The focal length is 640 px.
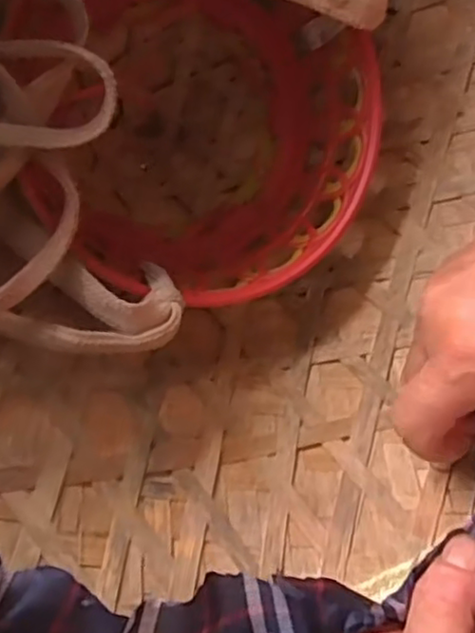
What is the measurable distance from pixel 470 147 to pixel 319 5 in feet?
0.362

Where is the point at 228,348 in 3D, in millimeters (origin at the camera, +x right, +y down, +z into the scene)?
(-5, 16, 330)

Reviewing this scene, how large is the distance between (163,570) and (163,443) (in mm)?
51

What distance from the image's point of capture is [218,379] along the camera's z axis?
0.319m

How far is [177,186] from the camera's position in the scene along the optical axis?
1.218ft

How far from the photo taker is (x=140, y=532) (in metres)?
0.267

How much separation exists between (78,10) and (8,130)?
5.5 cm

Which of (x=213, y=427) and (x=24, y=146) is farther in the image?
(x=213, y=427)

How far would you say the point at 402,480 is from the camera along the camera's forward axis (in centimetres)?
30.5

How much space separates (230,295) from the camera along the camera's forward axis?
30.0 centimetres

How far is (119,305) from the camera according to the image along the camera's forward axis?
0.843 feet

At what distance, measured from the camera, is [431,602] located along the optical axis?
0.887ft

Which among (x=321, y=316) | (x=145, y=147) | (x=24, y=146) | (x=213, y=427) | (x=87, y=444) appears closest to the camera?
(x=24, y=146)

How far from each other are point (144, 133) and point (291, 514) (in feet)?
0.756

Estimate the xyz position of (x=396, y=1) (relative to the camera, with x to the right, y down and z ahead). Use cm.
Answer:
(8.1, -16.2, 32.5)

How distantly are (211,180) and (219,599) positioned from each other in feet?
0.717

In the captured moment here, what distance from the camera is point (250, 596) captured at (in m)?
0.263

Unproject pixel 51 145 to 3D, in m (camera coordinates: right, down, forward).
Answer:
(-0.073, -0.067, 0.242)

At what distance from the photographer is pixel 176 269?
1.071ft

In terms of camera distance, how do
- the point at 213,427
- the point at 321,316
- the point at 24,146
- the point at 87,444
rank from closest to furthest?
the point at 24,146, the point at 87,444, the point at 213,427, the point at 321,316

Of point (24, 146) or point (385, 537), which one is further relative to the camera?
point (385, 537)

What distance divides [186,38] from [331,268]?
151 millimetres

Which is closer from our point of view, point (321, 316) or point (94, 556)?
point (94, 556)
